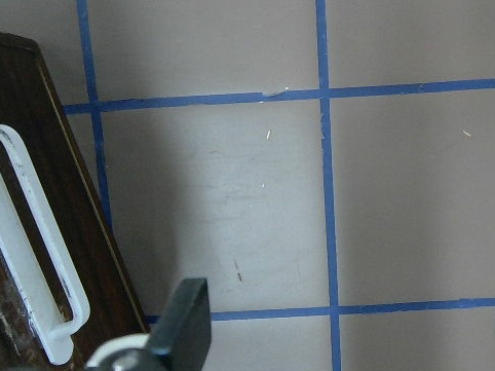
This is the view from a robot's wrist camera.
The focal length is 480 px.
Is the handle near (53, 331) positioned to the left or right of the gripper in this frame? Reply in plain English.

Left, as far as I can tell.

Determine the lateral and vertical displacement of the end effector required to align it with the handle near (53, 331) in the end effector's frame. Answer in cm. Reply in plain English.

Shift 21.2 centimeters left and 12.0 centimeters down.

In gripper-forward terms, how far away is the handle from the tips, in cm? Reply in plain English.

That'd be 17.2 centimeters.

